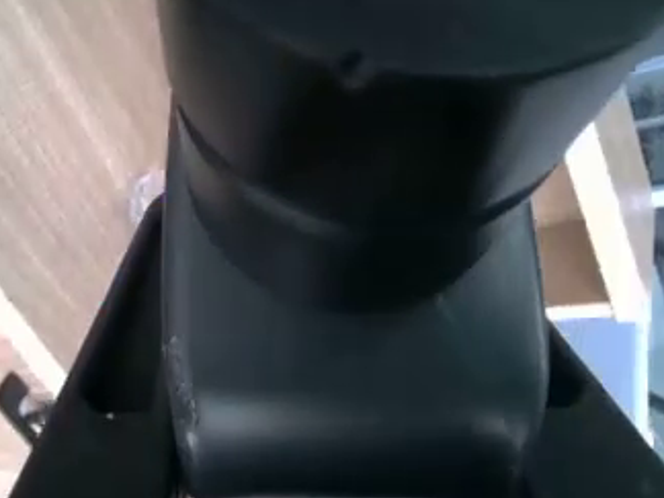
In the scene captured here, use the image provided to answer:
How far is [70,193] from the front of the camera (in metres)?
0.44

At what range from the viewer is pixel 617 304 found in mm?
549

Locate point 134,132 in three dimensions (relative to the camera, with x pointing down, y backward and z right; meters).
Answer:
(-0.091, -0.500, -0.153)

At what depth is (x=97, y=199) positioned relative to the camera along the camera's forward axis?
0.46 meters

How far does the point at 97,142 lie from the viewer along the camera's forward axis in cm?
46.9

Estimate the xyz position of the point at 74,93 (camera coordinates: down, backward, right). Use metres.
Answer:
(-0.111, -0.454, -0.183)

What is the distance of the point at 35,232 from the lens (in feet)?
1.36

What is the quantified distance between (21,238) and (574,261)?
0.44 meters

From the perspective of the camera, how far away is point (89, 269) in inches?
17.76

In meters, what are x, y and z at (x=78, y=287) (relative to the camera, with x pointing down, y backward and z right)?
(0.027, -0.440, -0.174)

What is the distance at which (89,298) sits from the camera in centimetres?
44.7

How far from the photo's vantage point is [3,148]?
0.40 metres

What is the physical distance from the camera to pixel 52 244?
1.396 ft
